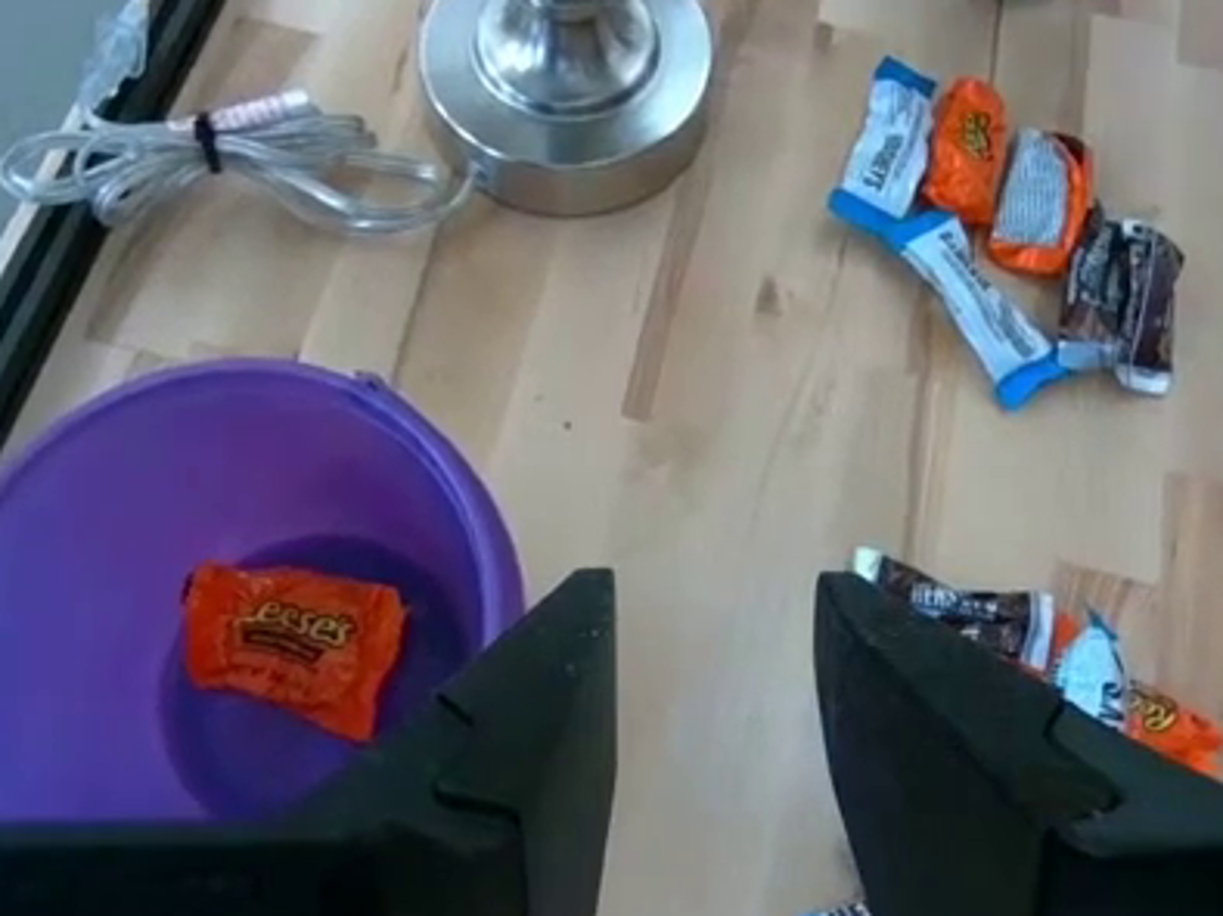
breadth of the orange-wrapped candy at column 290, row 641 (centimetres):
4.5
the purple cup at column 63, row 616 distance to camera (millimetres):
299
